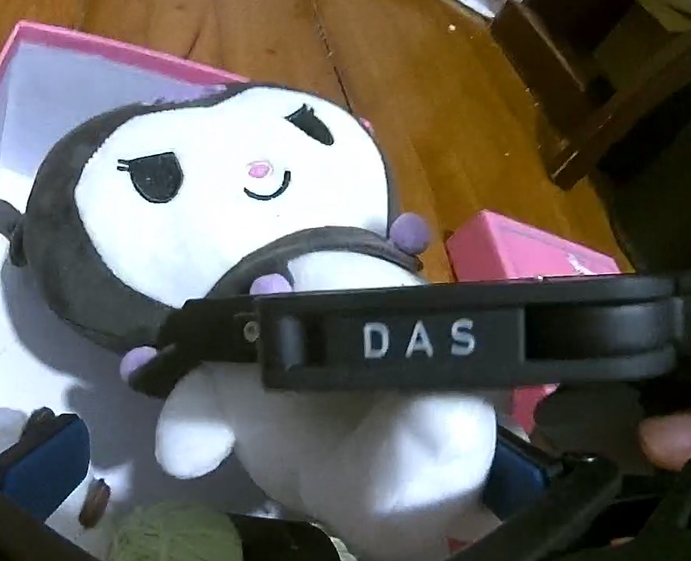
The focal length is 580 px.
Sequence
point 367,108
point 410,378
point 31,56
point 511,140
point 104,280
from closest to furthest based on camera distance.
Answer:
point 410,378 < point 104,280 < point 31,56 < point 367,108 < point 511,140

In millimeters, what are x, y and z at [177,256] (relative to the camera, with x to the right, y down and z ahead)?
(-51, -8, 171)

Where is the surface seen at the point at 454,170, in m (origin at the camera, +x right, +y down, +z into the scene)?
(0.113, -0.112, 0.579)

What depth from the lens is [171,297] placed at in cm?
17.3

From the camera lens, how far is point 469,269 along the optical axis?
1.508ft

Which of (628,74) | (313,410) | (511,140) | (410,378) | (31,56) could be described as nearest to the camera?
(410,378)

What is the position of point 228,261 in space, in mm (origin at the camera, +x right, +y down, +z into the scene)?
(-34, -6, 168)

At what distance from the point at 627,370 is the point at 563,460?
0.069 feet

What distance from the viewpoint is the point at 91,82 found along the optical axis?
26.2 cm

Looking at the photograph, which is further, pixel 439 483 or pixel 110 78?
pixel 110 78

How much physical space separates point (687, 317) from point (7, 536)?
0.121 m

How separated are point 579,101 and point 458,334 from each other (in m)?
0.823

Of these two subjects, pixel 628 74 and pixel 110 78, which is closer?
pixel 110 78

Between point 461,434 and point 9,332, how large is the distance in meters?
0.228

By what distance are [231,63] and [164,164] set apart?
1.152ft

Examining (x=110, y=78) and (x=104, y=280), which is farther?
(x=110, y=78)

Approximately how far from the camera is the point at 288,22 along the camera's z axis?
1.939 ft

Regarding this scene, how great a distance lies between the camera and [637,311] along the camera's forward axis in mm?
95

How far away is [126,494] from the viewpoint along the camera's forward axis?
0.764ft

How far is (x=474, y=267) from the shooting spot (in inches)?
17.94

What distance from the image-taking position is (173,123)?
0.183 m

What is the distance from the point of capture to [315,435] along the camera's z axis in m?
0.137
